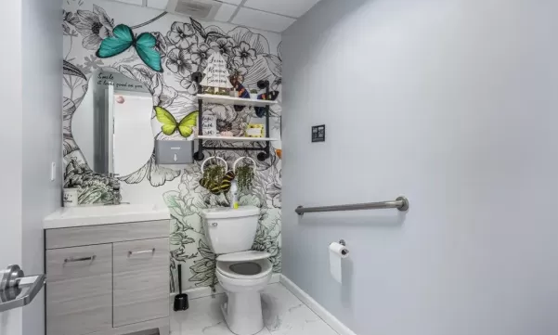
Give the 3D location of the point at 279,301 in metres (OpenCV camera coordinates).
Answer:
(0.01, 1.09, 2.51)

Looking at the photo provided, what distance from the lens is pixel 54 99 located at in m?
1.99

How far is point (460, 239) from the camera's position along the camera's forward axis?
1.25 m

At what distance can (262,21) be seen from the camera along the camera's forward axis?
2.57 m

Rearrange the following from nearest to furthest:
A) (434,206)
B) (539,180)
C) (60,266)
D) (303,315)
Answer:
(539,180) → (434,206) → (60,266) → (303,315)

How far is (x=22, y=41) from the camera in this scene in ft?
4.57

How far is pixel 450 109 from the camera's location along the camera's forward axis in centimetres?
127

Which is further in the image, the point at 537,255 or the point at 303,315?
the point at 303,315

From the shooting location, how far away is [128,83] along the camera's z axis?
240cm

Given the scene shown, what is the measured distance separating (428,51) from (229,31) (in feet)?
5.94

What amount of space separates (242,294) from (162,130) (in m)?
1.39

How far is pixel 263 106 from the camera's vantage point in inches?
109

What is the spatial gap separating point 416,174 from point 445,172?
0.17 m

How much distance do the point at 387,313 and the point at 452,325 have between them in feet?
1.31

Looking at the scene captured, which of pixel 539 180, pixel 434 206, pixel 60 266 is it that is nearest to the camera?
pixel 539 180

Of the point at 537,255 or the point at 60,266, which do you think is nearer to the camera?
the point at 537,255

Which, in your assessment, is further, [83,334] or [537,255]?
[83,334]

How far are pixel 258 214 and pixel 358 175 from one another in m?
0.94

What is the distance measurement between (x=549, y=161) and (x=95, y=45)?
2.76 m

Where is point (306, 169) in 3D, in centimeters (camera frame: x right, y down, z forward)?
(23, 1, 243)

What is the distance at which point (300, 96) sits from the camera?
249 cm

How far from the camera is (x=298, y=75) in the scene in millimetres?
2516

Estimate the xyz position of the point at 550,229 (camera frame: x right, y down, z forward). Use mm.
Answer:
(910, 209, 948)
